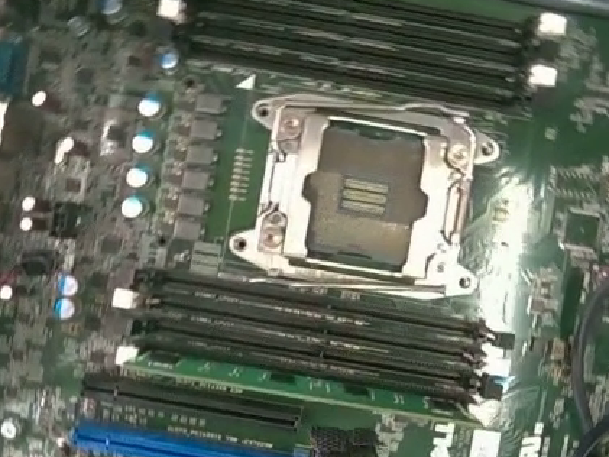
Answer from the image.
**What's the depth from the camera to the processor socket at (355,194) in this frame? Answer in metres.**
0.238 metres

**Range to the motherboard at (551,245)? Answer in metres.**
0.239 metres

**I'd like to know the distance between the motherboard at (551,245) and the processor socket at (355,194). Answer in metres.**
0.087 metres

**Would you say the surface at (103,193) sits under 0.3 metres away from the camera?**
yes

